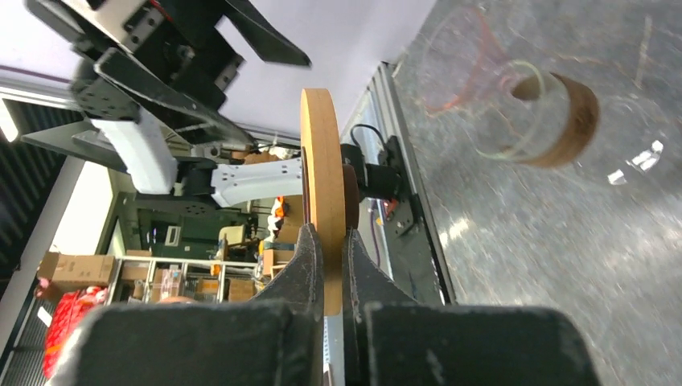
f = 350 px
Operator: Depth-wise, the surface at (562,225) or the surface at (453,16): which comes first?
Robot: the surface at (562,225)
Operator: camera to the surface at (172,268) distance pls
Robot: about 364.9 centimetres
Operator: Out of the surface at (659,261) and the surface at (143,267), which one is the farther away?
Robot: the surface at (143,267)
Operator: I need the actual distance from the surface at (453,16) to the surface at (172,268), not the on-screen one.
Robot: about 381.2 centimetres
Operator: How far does the surface at (161,111) lie from the point of view of this shot?
Robot: about 29.4 centimetres
Operator: Is the surface at (597,247) at less than 20 centimetres from the camera?
Robot: no
